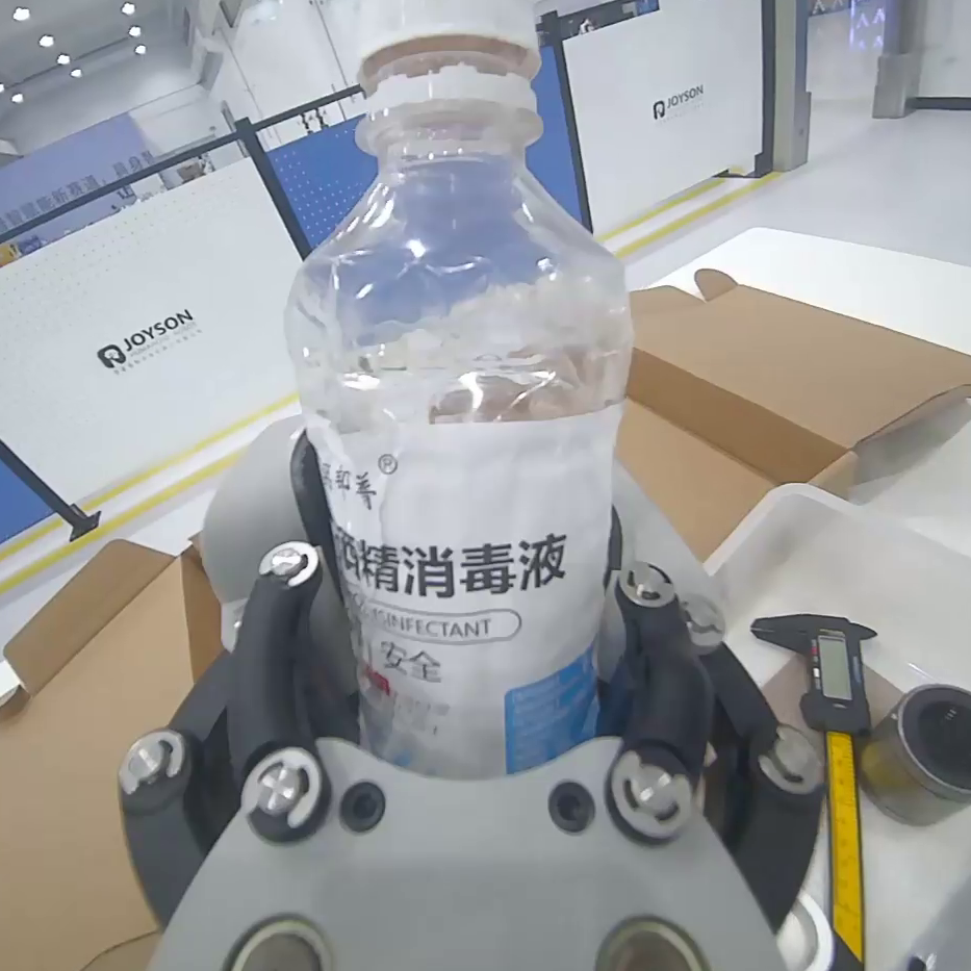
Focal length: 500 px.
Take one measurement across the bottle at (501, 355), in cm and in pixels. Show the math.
Physical size ~ 6.2 cm
Edge pixels: (298, 391), (633, 333)
Size in the image = sqrt((633 - 298)**2 + (391 - 333)**2) = 340 px
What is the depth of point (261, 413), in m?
2.445
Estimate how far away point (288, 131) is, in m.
2.008
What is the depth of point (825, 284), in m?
0.616
